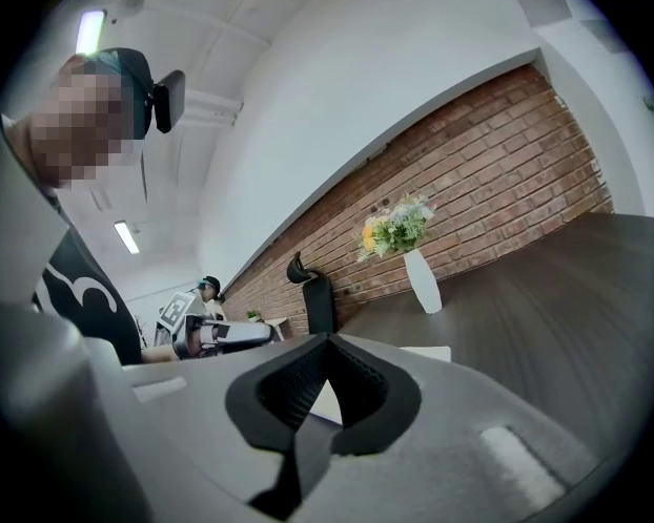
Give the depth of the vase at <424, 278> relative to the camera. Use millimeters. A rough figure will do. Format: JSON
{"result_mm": 430}

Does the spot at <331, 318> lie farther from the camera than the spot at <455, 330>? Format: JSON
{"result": true}

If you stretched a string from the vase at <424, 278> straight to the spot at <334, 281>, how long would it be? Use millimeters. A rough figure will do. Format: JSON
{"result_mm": 644}

